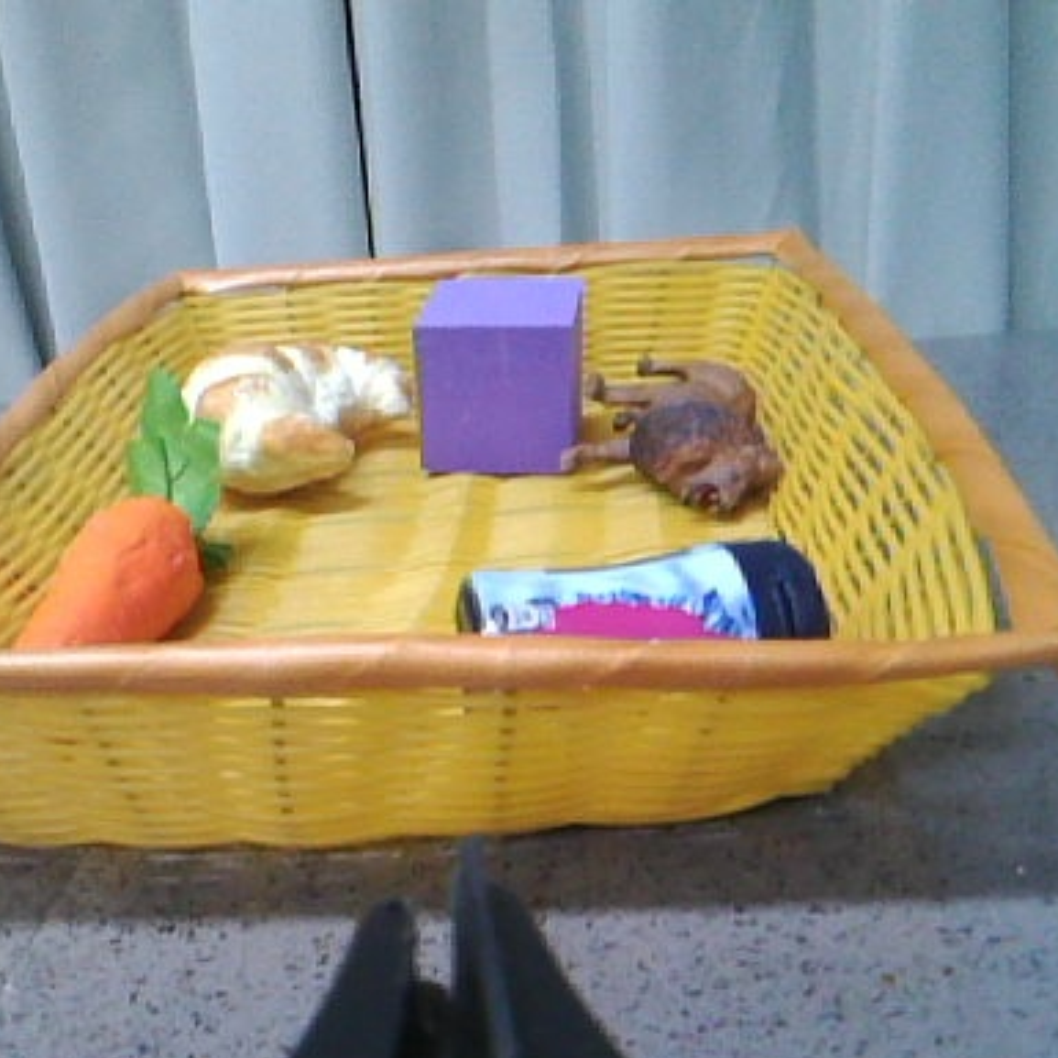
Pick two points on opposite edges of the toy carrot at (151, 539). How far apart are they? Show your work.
Physical size ~ 3.5 cm
Edge pixels: (99, 513), (202, 565)
Apparent size = sqrt((202 - 99)**2 + (565 - 513)**2) = 115 px
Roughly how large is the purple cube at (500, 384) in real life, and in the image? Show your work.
Physical size ~ 7.9 cm
Edge pixels: (500, 278), (500, 474)
Apparent size = 474 - 278 = 196 px
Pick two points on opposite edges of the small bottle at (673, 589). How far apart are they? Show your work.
Physical size ~ 7.9 cm
Edge pixels: (463, 589), (820, 589)
Apparent size = 820 - 463 = 357 px
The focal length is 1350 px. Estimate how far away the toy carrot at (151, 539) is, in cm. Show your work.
Depth = focal length * physical size / apparent size = 1350 * 3.5 / 115 = 41.1 cm
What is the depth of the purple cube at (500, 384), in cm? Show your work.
Depth = focal length * physical size / apparent size = 1350 * 7.9 / 196 = 54.4 cm
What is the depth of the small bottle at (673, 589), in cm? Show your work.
Depth = focal length * physical size / apparent size = 1350 * 7.9 / 357 = 29.9 cm
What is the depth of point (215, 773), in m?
0.278
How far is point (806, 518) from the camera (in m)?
0.423
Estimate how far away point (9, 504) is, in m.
0.439
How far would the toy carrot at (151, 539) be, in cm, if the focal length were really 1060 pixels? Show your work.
Depth = focal length * physical size / apparent size = 1060 * 3.5 / 115 = 32.3 cm
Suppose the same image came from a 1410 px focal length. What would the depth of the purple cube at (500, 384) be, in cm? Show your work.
Depth = focal length * physical size / apparent size = 1410 * 7.9 / 196 = 56.8 cm
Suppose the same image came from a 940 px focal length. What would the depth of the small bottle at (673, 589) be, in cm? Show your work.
Depth = focal length * physical size / apparent size = 940 * 7.9 / 357 = 20.8 cm
